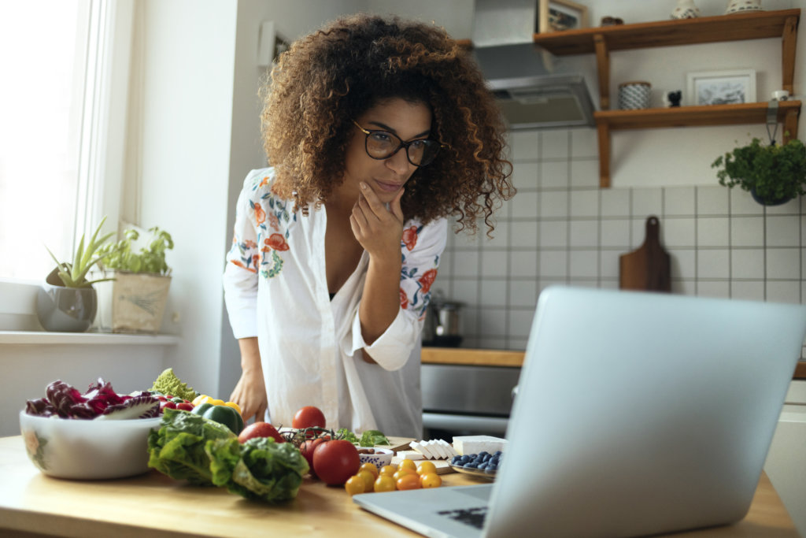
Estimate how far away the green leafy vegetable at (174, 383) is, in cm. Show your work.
Endpoints: (160, 373), (191, 401)
True size ≈ 6.4 cm
Apparent size = √((191 − 160)² + (401 − 373)²) = 42 px
Focal length ≈ 680 px
Distance = focal length × true size ÷ apparent size = 680 × 6.4 ÷ 42 = 103.6 cm
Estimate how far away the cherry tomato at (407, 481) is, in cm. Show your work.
Endpoints: (396, 484), (421, 481)
True size ≈ 2.7 cm
Apparent size = √((421 − 396)² + (484 − 481)²) = 25 px
Distance = focal length × true size ÷ apparent size = 680 × 2.7 ÷ 25 = 73.4 cm
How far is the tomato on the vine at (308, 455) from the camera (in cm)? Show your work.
Endpoints: (329, 436), (312, 476)
True size ≈ 5.1 cm
Apparent size = √((329 − 312)² + (476 − 436)²) = 43 px
Distance = focal length × true size ÷ apparent size = 680 × 5.1 ÷ 43 = 80.7 cm
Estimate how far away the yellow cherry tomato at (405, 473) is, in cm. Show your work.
Endpoints: (392, 476), (415, 470)
True size ≈ 2.6 cm
Apparent size = √((415 − 392)² + (476 − 470)²) = 24 px
Distance = focal length × true size ÷ apparent size = 680 × 2.6 ÷ 24 = 73.7 cm
